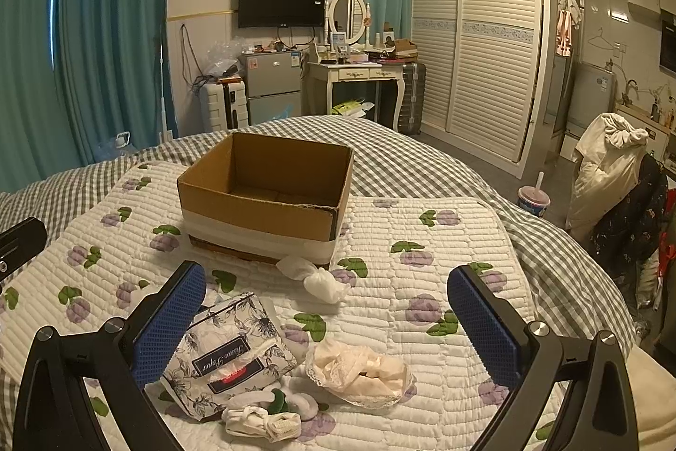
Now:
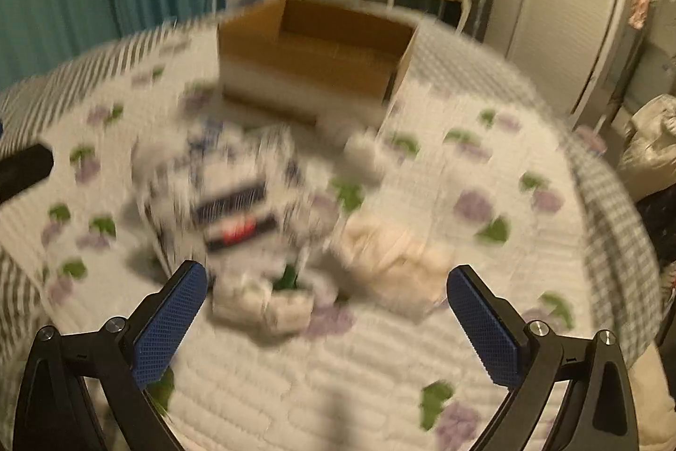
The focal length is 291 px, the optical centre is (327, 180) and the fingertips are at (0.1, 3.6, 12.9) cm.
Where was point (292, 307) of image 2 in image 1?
[285, 423]
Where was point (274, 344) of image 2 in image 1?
[278, 449]
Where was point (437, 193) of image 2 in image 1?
[390, 301]
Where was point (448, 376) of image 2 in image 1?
[423, 446]
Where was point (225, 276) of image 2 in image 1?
[231, 408]
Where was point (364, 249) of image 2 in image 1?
[332, 371]
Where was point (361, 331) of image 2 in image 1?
[343, 429]
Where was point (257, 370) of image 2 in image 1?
out of view
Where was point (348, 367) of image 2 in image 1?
out of view
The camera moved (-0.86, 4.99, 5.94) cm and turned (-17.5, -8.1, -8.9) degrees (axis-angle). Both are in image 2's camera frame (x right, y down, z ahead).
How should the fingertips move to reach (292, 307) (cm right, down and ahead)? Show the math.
Match in image 1: (285, 423)
Lens distortion: too large to triangulate
Depth by eye ~ 15.8 cm
Right of the camera ~ -2.1 cm
Down from the camera ~ 7.4 cm
Offset = (right, down, depth) - fingertips = (-2.1, 7.4, 15.8) - (0.1, 3.6, 12.9) = (-2.2, 3.8, 2.9) cm
Between the fingers? no
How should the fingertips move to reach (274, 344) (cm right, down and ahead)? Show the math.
Match in image 1: (278, 449)
Lens distortion: too large to triangulate
Depth by eye ~ 16.9 cm
Right of the camera ~ -3.5 cm
Down from the camera ~ 10.9 cm
Offset = (right, down, depth) - fingertips = (-3.5, 10.9, 16.9) - (0.1, 3.6, 12.9) = (-3.6, 7.3, 4.0) cm
Between the fingers? no
